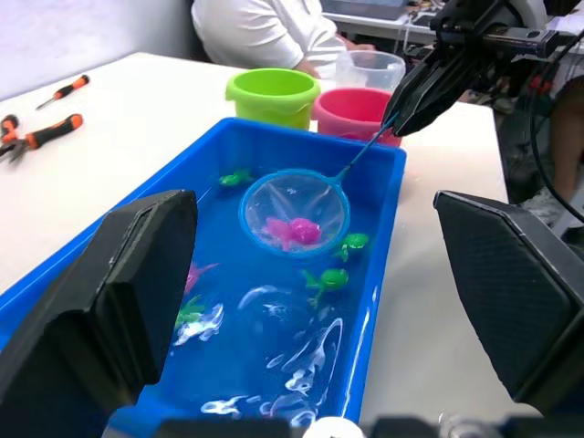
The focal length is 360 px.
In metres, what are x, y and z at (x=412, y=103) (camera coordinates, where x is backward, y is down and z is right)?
(-0.246, -0.079, 0.087)

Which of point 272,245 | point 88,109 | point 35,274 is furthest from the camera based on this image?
point 88,109

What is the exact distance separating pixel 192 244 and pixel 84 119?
1.827ft

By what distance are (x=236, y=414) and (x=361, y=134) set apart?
23.1 centimetres

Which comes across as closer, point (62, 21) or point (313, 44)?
point (62, 21)

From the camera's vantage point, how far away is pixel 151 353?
0.066m

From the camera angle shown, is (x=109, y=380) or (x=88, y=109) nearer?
(x=109, y=380)

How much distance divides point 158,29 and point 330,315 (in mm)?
839

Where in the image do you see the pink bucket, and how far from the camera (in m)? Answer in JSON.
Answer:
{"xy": [355, 110], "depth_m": 0.433}

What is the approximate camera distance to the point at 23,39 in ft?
1.978

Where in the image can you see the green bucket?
(271, 95)

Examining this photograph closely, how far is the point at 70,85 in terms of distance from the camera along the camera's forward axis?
622mm

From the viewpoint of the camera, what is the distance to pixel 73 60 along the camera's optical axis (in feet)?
2.267

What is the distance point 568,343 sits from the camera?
0.187ft

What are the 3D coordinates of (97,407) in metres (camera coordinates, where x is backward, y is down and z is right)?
(-0.061, 0.033, -0.033)

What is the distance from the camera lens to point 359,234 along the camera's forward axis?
0.988ft

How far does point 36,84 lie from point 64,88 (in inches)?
3.02

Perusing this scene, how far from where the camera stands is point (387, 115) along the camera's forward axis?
27.9 centimetres

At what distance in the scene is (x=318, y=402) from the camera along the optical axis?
206 millimetres
